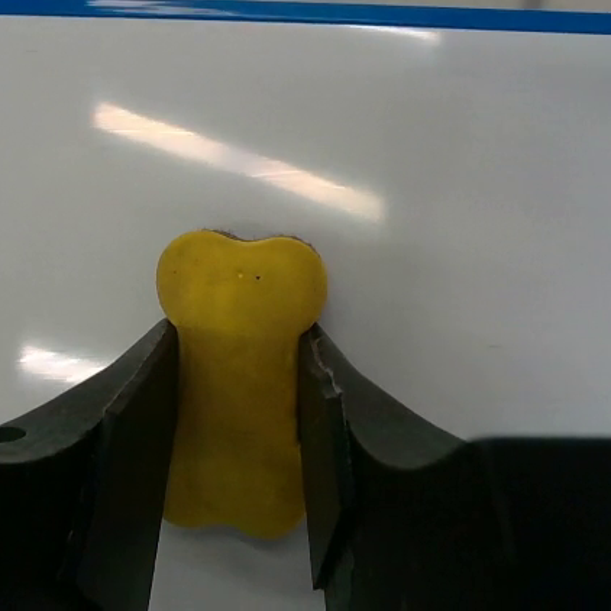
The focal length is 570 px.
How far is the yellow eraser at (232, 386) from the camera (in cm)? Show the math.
Actual size ≈ 6.8 cm
Opposite edges: (220, 524), (245, 240)
Apparent size = √((245 - 220)² + (524 - 240)²) = 285 px
Distance from the camera = focal length · actual size / apparent size = 570 · 6.8 / 285 = 13.6 cm
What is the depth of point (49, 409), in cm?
9.0
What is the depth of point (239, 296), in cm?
12.8
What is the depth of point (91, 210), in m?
0.168
